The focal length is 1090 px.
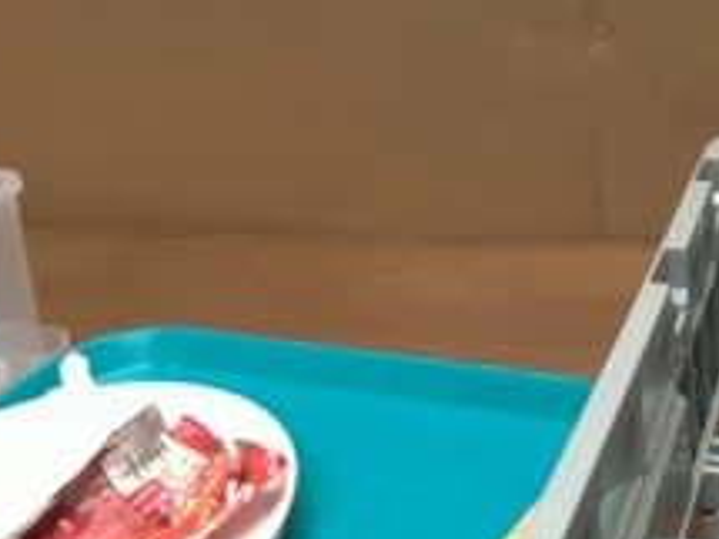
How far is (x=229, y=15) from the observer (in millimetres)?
663

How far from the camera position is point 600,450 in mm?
263

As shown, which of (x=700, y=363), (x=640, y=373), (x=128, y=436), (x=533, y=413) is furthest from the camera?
(x=533, y=413)

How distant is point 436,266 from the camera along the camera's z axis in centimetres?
63.0

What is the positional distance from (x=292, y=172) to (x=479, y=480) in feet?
1.036

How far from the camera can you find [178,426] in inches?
17.51

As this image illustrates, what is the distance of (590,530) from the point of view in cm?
26.1

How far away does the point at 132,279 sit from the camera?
681 mm

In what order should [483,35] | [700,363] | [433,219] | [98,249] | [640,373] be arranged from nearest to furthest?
[640,373]
[700,363]
[483,35]
[433,219]
[98,249]

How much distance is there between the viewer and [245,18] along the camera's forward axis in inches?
25.98

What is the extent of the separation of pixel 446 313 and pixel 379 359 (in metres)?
0.085

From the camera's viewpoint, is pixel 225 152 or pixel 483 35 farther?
pixel 225 152

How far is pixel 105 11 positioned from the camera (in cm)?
69.7

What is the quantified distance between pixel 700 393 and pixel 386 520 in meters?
0.129

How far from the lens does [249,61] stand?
0.671 metres

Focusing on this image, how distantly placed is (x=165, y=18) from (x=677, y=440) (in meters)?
0.449

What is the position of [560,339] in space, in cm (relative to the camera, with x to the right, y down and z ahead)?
(10.0, 3.5, 53.2)

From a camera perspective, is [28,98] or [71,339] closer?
[71,339]

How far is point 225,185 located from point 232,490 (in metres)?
0.337

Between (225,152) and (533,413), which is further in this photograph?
(225,152)

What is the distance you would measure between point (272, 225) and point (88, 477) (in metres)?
0.324

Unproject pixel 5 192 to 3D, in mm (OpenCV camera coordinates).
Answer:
(-162, -35, 522)

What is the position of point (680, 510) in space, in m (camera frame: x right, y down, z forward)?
(0.109, 0.082, 0.359)
